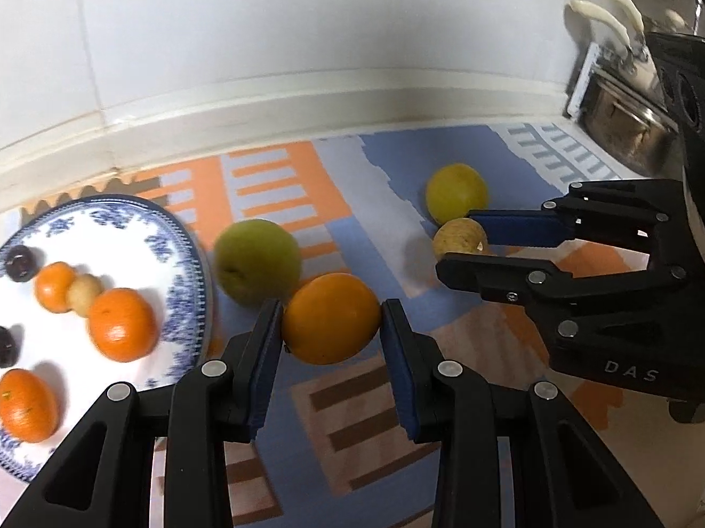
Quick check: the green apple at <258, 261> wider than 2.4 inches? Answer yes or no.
No
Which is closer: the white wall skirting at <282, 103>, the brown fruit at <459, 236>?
The brown fruit is the nearer one.
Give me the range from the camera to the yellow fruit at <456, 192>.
It's about 21.4 centimetres away.
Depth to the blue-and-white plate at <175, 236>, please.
Close to 19.8 centimetres.
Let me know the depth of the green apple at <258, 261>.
Depth: 15.8 centimetres.
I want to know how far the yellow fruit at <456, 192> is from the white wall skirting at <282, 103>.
Just about 18.3 centimetres.
